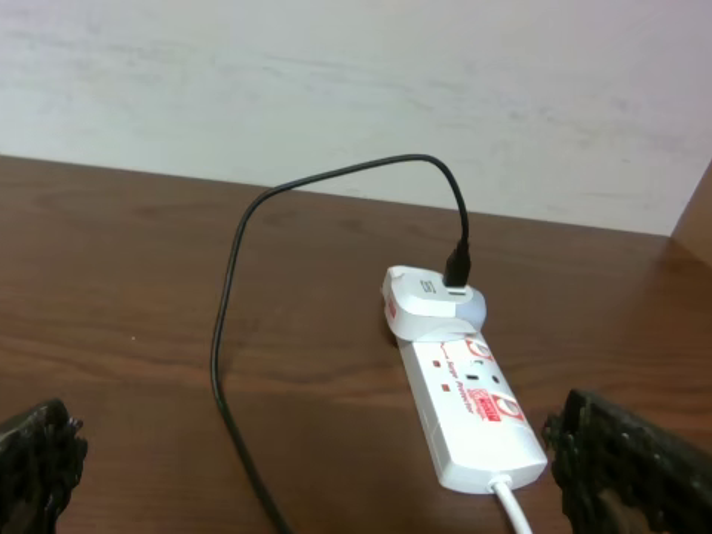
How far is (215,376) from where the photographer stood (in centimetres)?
31.5

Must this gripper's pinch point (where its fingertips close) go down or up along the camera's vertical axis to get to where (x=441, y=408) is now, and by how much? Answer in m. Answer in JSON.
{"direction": "down", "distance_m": 0.052}

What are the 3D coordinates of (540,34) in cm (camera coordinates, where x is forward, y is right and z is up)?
(56.3, 20.6, 26.2)

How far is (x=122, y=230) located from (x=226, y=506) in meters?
0.310

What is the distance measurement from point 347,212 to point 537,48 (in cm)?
28.6

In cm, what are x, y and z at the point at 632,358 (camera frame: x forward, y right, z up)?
(43.5, 23.4, -7.8)

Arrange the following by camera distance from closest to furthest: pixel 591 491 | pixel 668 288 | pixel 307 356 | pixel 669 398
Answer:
pixel 591 491 < pixel 307 356 < pixel 669 398 < pixel 668 288

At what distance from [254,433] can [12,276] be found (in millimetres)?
250

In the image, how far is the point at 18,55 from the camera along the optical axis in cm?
49.2

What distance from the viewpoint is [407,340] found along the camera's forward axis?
1.184ft

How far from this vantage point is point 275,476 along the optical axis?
0.264 meters

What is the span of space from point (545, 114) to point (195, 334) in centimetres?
49.8

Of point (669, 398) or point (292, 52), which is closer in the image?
point (669, 398)

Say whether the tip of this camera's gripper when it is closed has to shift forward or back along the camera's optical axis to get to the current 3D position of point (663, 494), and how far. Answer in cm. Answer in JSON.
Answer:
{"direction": "back", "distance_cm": 2.4}

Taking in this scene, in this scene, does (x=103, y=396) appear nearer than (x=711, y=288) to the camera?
Yes

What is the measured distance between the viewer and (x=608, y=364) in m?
0.420

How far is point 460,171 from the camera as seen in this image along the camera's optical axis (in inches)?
25.09

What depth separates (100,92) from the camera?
52.4 centimetres

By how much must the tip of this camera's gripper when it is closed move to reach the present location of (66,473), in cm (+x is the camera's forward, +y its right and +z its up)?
(-1.3, -4.2, -0.3)

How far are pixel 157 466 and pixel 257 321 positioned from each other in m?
0.143

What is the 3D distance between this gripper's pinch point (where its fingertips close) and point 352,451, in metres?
0.210

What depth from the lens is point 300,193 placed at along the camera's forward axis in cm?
60.5

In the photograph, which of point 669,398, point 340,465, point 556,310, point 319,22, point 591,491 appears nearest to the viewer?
point 591,491

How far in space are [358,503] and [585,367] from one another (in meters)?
0.242

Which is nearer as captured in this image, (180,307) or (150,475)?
(150,475)

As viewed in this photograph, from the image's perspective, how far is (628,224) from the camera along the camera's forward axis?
713 mm

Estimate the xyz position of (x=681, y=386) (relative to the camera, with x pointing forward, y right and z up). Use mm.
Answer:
(414, 260, -96)
